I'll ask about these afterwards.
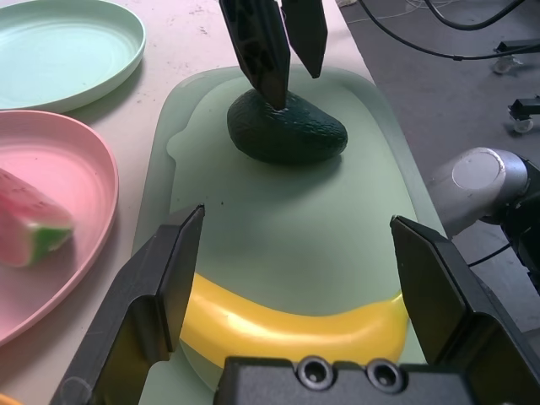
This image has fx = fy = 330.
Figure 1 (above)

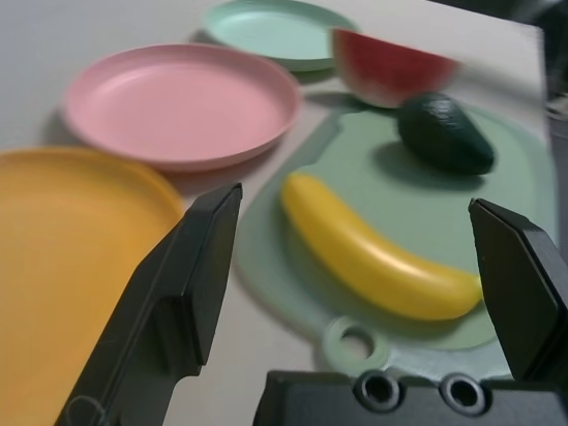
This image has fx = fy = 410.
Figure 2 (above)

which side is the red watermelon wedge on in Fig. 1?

left

